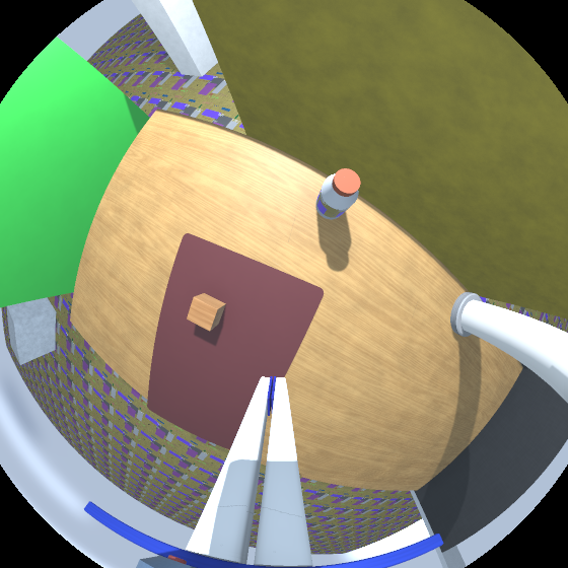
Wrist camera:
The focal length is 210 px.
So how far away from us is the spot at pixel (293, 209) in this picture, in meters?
Approximately 0.311 meters
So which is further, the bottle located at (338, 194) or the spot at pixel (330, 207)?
The spot at pixel (330, 207)
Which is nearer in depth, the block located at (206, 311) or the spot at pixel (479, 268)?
The block located at (206, 311)
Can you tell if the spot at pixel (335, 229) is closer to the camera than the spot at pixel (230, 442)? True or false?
True
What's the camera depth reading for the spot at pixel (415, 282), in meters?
Approximately 0.316 meters
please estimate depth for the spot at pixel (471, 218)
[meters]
Approximately 0.389 meters
